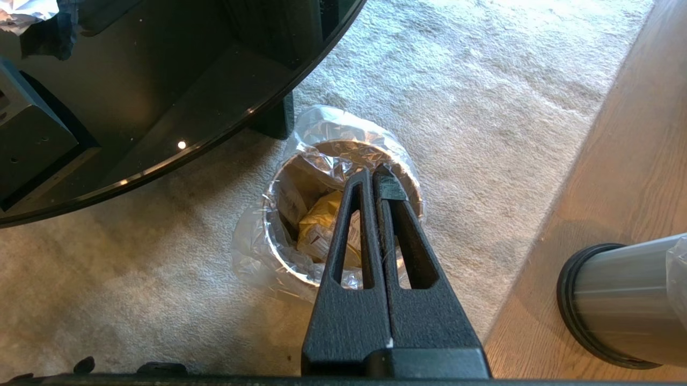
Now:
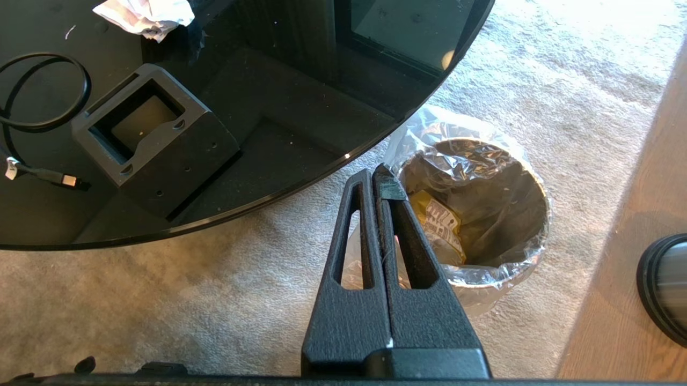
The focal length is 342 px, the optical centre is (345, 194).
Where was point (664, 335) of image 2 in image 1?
[577, 343]
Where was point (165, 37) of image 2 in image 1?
[25, 30]
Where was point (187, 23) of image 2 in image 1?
[48, 17]
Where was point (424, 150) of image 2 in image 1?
[304, 150]
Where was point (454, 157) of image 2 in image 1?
[337, 158]
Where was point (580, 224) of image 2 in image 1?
[506, 231]
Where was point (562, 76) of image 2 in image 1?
[504, 82]
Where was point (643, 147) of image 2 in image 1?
[578, 155]
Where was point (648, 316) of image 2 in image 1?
[564, 324]
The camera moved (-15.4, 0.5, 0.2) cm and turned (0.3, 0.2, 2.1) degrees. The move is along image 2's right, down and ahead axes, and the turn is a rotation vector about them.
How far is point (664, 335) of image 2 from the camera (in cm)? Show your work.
Same point in image 1: (577, 343)
Lens distortion: too large to triangulate
Depth ≈ 63.5 cm
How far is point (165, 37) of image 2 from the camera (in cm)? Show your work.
Same point in image 1: (25, 30)
Lens distortion: small
Corrected for the turn = (25, 30) rotated by (-0.3, -0.2, -2.1) degrees = (18, 44)
Parallax in x = 18 − 165 = -147 px
Pixels from centre = 18 − 345 = -327 px
Depth = (focal length × move right − pixels from centre × move ahead) ÷ parallax = (342 × (-15.4) − (-327) × 0.2) ÷ (-147) = (-5266.8 − (-65.4)) ÷ (-147) = -5201.4 ÷ (-147) = 35.4 cm
